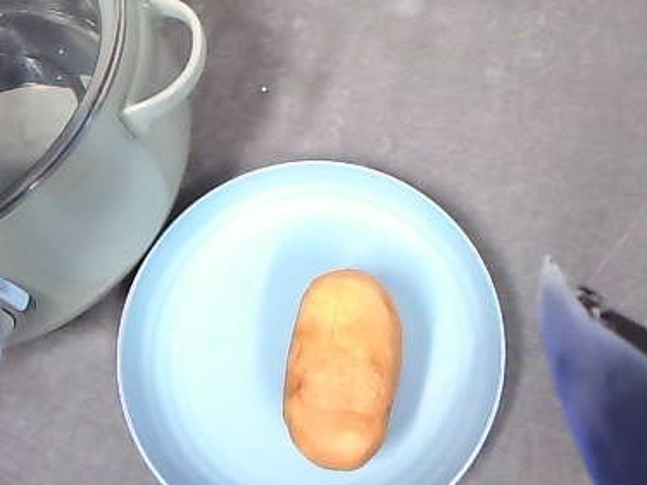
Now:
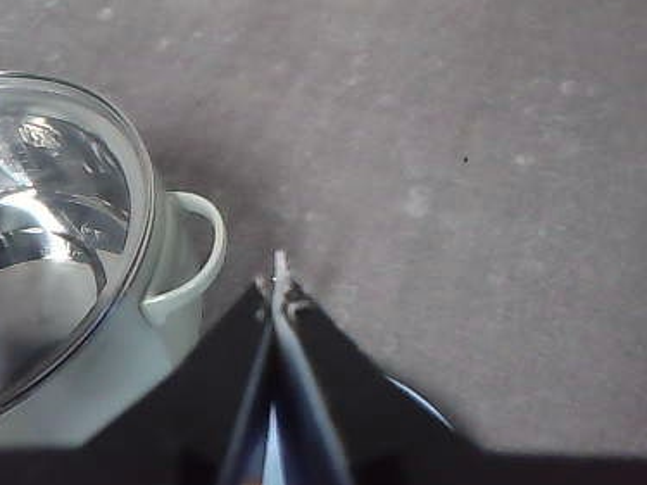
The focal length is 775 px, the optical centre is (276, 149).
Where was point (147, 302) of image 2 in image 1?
[127, 111]
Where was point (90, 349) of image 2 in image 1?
[72, 160]
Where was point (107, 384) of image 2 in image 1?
[96, 195]
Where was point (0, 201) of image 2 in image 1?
out of view
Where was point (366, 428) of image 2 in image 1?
on the gripper
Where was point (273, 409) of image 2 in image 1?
on the gripper
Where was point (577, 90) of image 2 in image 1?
out of view
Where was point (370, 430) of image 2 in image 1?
on the gripper
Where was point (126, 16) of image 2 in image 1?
out of view
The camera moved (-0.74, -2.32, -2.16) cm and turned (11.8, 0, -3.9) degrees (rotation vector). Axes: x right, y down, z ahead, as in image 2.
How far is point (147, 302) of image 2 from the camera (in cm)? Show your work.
In image 1: (127, 111)
Lens distortion: small
With the camera's turn undone = (127, 111) rotated by (-11.8, 0, 3.9) degrees = (123, 261)
Disparity in y = 261 - 302 = -41 px
Pixels from centre = 261 - 149 = 112 px
Depth = (focal length · move down - pixels from centre · move ahead) / disparity = (775 · (-2.32) - 112 · (-2.16)) / (-41) = (-1798 - (-241.92)) / (-41) = -1556.08 / (-41) = 38.0 cm
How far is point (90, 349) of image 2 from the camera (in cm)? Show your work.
In image 1: (72, 160)
Lens distortion: small
With the camera's turn undone = (72, 160) rotated by (-11.8, 0, 3.9) degrees = (62, 308)
Disparity in y = 308 - 349 = -41 px
Pixels from centre = 308 - 149 = 159 px
Depth = (focal length · move down - pixels from centre · move ahead) / disparity = (775 · (-2.32) - 159 · (-2.16)) / (-41) = (-1798 - (-343.44)) / (-41) = -1454.56 / (-41) = 35.5 cm
